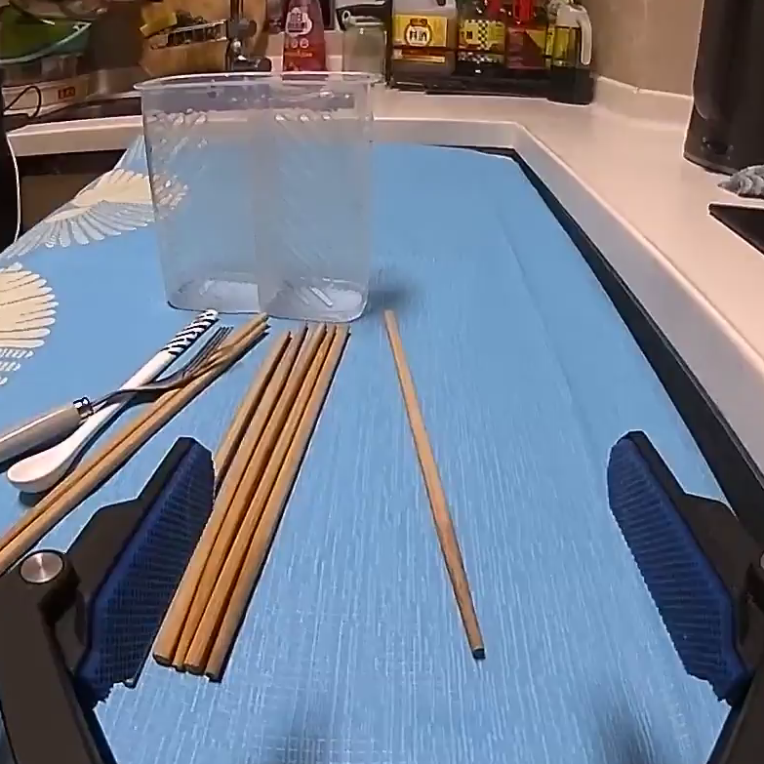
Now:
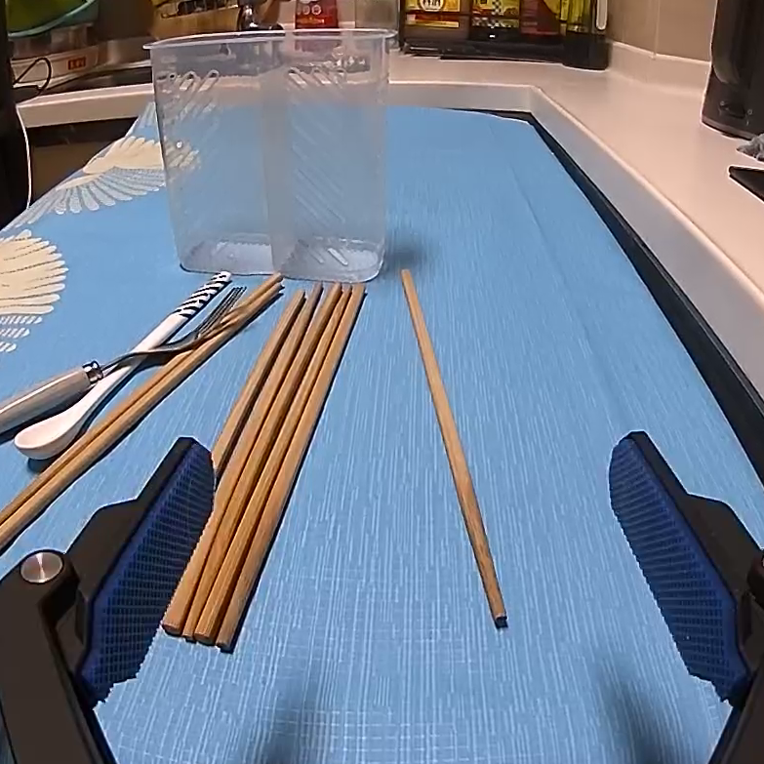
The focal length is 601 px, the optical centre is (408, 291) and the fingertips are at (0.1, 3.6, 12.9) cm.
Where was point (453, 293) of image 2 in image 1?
[435, 334]
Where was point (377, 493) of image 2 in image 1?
[360, 531]
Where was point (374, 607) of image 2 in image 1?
[357, 640]
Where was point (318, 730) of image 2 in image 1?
[304, 756]
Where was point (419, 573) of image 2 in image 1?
[401, 608]
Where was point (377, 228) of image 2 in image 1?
[361, 268]
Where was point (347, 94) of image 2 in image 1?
[333, 132]
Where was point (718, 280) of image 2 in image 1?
[695, 319]
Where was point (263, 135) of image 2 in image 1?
[251, 171]
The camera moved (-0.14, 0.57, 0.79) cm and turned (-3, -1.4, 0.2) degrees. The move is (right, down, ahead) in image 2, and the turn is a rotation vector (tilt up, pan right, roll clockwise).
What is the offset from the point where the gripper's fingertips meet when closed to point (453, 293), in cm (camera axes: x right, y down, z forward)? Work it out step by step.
Match in image 1: (435, 334)
Lens distortion: small
Corrected for the turn = (435, 334) rotated by (3, 1.4, -0.2) degrees = (450, 302)
Parallax in y = 302 − 293 = 9 px, too small to triangulate
Depth ≈ 36.4 cm
Right of the camera = (x − centre x) × depth ÷ focal length = (453 − 408) × 36.4 ÷ 601 = 2.7 cm
Down from the camera = (y − centre y) × depth ÷ focal length = (293 − 291) × 36.4 ÷ 601 = 0.1 cm
From the fingertips = (right, down, depth) − fingertips = (2.7, 0.1, 36.4) − (0.1, 3.6, 12.9) = (2.6, -3.5, 23.5) cm
Would closing now pinch that exact spot? no
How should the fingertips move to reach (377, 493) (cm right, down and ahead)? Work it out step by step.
Match in image 1: (360, 531)
Lens distortion: small
Corrected for the turn = (360, 531) rotated by (3, 1.4, -0.2) degrees = (376, 495)
Parallax in y = 495 − 493 = 2 px, too small to triangulate
Depth ≈ 22.3 cm
Right of the camera ≈ -1.2 cm
Down from the camera ≈ 7.8 cm
From the fingertips = (right, down, depth) − fingertips = (-1.2, 7.8, 22.3) − (0.1, 3.6, 12.9) = (-1.3, 4.2, 9.4) cm
Would closing now pinch that exact spot? no
